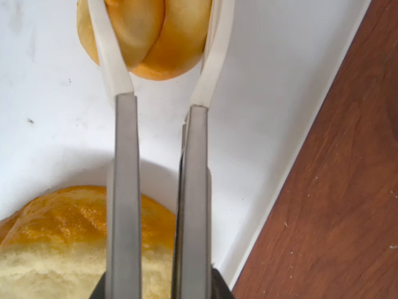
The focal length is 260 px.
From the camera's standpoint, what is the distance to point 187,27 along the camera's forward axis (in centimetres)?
11.4

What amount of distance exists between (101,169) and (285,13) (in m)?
0.15

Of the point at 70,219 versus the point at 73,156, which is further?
the point at 73,156

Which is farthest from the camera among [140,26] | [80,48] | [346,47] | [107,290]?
[346,47]

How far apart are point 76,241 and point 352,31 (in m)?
0.19

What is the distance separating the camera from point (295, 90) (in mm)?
174

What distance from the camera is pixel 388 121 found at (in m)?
0.19

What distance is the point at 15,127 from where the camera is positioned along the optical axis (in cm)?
15.2

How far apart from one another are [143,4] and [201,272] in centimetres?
10.0

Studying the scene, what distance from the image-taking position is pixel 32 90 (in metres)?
0.15

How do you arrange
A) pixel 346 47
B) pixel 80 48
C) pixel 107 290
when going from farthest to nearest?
1. pixel 346 47
2. pixel 80 48
3. pixel 107 290

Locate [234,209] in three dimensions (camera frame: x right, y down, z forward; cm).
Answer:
(2.2, 3.7, 18.4)

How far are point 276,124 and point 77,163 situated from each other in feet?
0.43

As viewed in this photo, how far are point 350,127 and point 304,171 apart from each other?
0.130 ft

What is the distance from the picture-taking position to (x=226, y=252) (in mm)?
190

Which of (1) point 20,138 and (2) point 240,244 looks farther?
(2) point 240,244

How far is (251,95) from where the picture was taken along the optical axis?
171 mm

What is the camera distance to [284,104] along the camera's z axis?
0.17m

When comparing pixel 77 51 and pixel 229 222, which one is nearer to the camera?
pixel 77 51

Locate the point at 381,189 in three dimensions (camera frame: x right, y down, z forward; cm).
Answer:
(12.0, 2.4, 19.8)

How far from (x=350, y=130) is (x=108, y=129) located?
0.16 metres

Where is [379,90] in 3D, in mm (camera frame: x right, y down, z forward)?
(114, -35, 184)

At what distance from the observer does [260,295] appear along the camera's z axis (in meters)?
0.20
